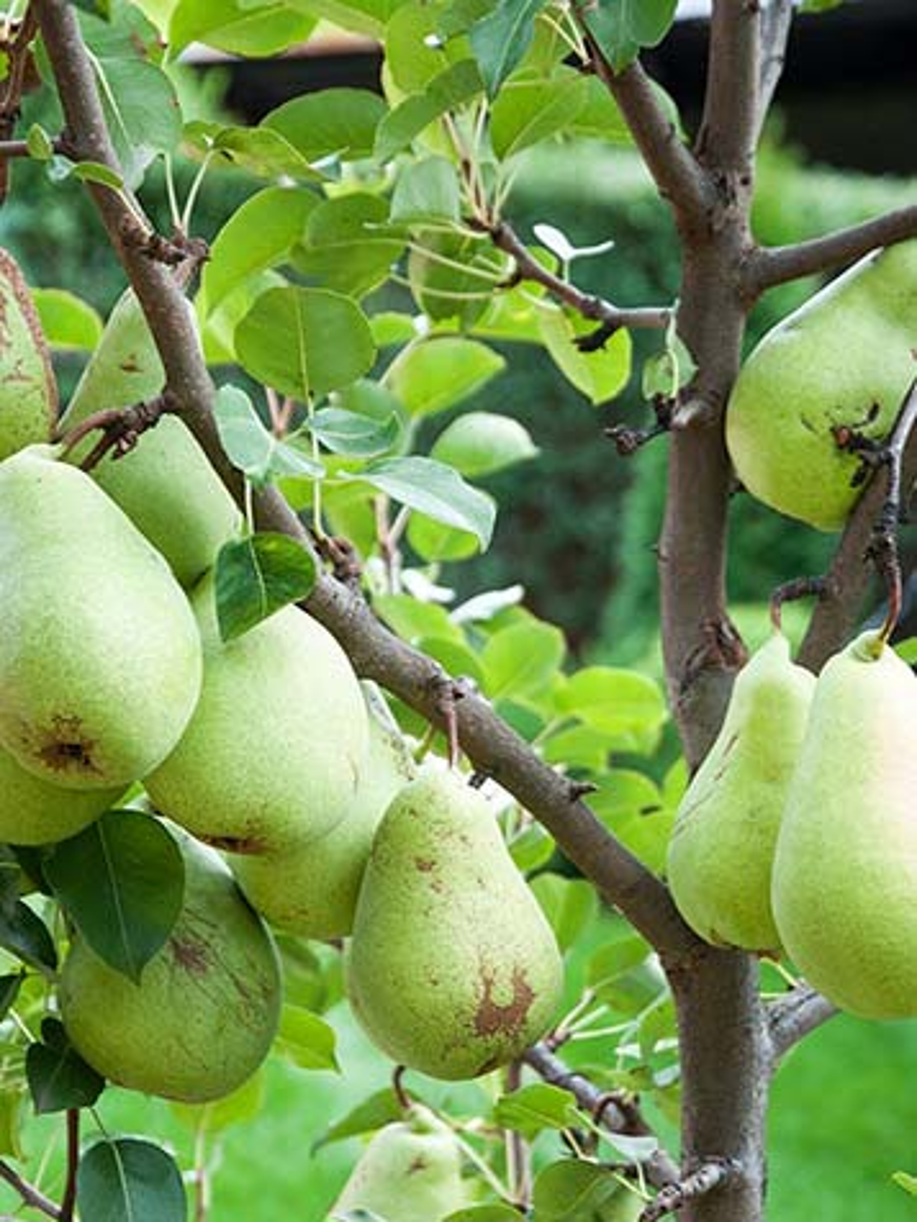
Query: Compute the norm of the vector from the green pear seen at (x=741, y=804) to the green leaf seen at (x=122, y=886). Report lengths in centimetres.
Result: approx 20.0 centimetres
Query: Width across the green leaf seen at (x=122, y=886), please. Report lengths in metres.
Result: Close to 0.041 metres.
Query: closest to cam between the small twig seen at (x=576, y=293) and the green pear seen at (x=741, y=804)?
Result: The nearer one is the green pear.
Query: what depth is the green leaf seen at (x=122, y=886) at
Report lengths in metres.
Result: That's 1.067 metres.
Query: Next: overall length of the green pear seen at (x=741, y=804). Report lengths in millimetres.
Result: It's 100 millimetres long.
